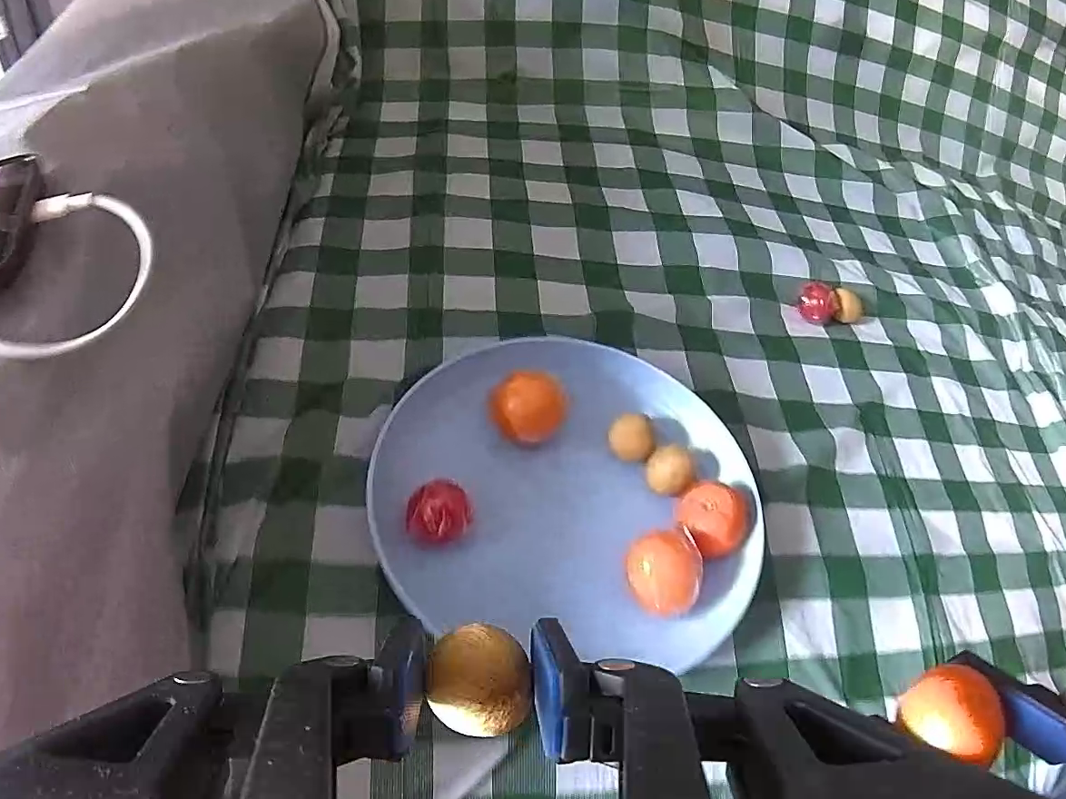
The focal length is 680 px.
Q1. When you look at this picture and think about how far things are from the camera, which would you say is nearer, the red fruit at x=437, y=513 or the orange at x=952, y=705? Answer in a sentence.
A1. From the camera's viewpoint, the closer of the red fruit at x=437, y=513 and the orange at x=952, y=705 is the orange.

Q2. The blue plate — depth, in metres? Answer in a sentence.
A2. The blue plate lies at roughly 0.337 m from the camera.

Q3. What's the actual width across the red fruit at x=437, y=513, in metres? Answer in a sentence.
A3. The red fruit at x=437, y=513 is roughly 0.030 m across.

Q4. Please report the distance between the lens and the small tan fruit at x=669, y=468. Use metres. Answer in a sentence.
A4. The camera is separated from the small tan fruit at x=669, y=468 by 0.336 m.

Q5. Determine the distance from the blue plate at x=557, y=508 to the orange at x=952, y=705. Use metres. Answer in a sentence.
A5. The blue plate at x=557, y=508 and the orange at x=952, y=705 sit about 0.218 m from each other.

